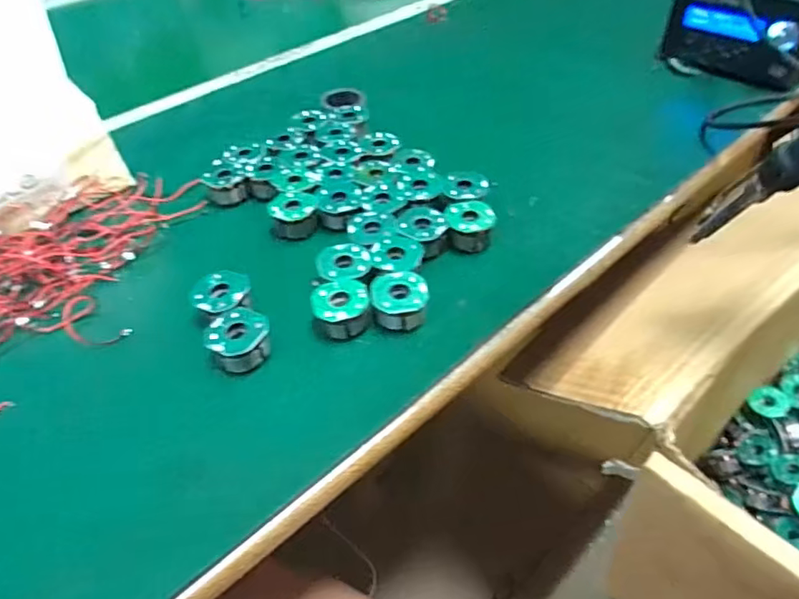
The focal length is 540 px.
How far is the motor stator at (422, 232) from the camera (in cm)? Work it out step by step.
Endpoints: (425, 205), (425, 259)
Real size ≈ 3.5 cm
Apparent size = 259 - 205 = 54 px
Depth = focal length × real size / apparent size = 540 × 3.5 / 54 = 35.0 cm
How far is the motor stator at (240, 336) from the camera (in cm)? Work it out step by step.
Endpoints: (239, 306), (239, 374)
Real size ≈ 3.7 cm
Apparent size = 374 - 306 = 68 px
Depth = focal length × real size / apparent size = 540 × 3.7 / 68 = 29.4 cm
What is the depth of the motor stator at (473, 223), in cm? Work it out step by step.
Endpoints: (470, 200), (470, 253)
Real size ≈ 3.5 cm
Apparent size = 253 - 200 = 53 px
Depth = focal length × real size / apparent size = 540 × 3.5 / 53 = 35.7 cm
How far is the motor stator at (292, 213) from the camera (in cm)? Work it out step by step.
Endpoints: (267, 209), (317, 209)
Real size ≈ 3.5 cm
Apparent size = 317 - 267 = 50 px
Depth = focal length × real size / apparent size = 540 × 3.5 / 50 = 37.8 cm
